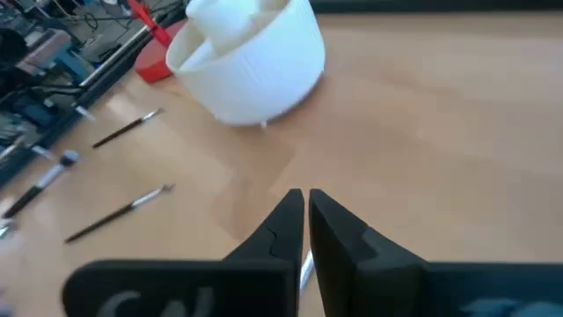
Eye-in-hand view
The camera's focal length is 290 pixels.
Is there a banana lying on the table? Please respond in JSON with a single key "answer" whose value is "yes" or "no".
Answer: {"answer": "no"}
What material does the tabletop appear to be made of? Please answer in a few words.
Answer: Wood or wood laminate
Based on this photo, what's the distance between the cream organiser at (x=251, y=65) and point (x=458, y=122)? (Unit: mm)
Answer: 167
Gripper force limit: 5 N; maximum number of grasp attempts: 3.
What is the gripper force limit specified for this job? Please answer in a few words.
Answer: 5 N
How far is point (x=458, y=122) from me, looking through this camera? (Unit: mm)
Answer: 209
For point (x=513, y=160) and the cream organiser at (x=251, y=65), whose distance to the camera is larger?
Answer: cream organiser at (x=251, y=65)
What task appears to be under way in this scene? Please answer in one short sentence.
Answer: The gripper appears to be picking up brushes from the table, perhaps to place them in the white container.
